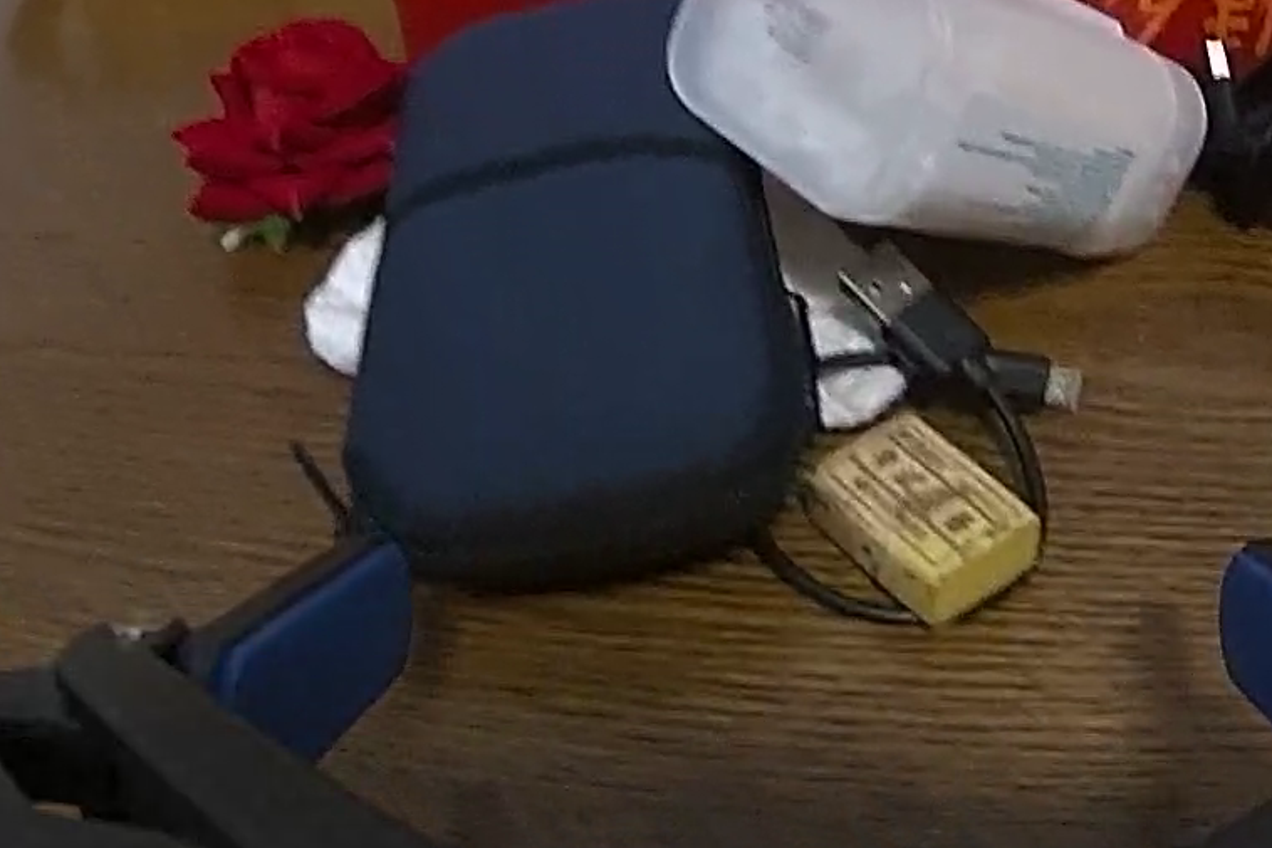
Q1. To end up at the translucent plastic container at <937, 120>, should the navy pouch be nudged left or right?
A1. right

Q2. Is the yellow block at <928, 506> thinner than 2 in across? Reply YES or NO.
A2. YES

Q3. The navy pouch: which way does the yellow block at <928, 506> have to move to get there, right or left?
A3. left

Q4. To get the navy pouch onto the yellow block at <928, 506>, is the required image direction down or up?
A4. down

